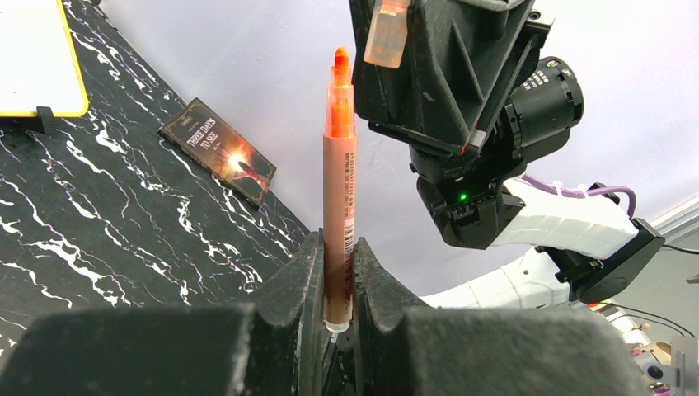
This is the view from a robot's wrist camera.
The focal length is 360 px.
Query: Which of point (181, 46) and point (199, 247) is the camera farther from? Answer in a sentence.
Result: That would be point (181, 46).
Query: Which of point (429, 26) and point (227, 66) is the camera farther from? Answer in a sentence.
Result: That would be point (227, 66).
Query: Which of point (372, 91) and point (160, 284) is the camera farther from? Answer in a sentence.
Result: That would be point (160, 284).
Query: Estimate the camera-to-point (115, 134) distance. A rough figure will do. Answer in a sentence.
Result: Point (115, 134) sits about 49 cm away.
